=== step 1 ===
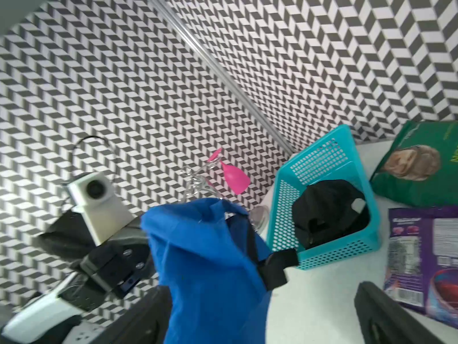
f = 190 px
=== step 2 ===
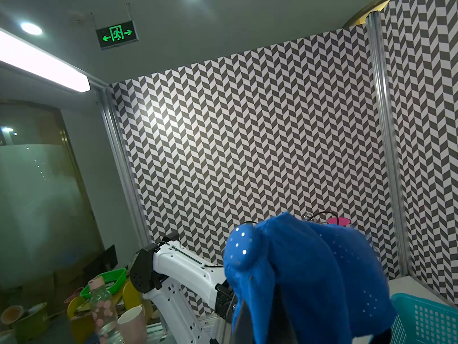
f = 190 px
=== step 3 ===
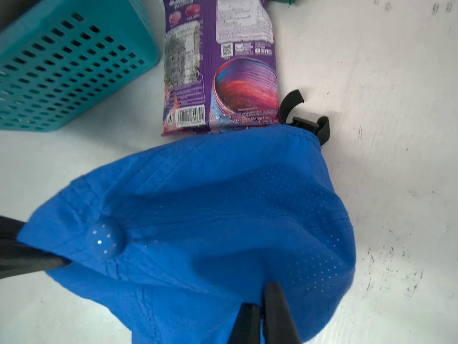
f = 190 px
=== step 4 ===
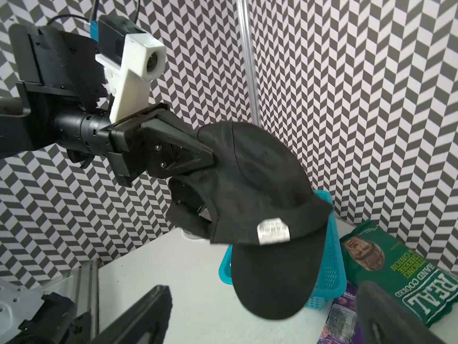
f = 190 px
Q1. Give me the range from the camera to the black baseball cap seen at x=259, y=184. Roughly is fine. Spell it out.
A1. one hundred eighty-six millimetres

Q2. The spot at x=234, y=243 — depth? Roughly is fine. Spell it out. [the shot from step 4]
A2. one hundred eighty-nine millimetres

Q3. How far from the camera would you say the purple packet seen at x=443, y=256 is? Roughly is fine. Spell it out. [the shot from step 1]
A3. two hundred thirty-eight millimetres

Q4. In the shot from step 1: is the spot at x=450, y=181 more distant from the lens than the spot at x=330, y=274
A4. nope

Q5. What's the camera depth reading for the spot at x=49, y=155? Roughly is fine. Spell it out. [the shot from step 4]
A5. five hundred sixty-one millimetres

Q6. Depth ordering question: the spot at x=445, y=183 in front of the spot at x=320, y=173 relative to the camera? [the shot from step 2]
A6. yep

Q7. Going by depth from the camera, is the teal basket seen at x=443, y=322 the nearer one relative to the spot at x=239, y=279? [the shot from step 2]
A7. nope

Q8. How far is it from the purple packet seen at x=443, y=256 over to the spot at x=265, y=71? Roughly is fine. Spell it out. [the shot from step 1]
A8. six hundred nine millimetres

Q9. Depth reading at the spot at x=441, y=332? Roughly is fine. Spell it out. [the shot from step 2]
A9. four hundred sixteen millimetres

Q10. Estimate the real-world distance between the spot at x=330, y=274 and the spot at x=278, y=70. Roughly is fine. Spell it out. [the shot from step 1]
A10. five hundred forty-four millimetres

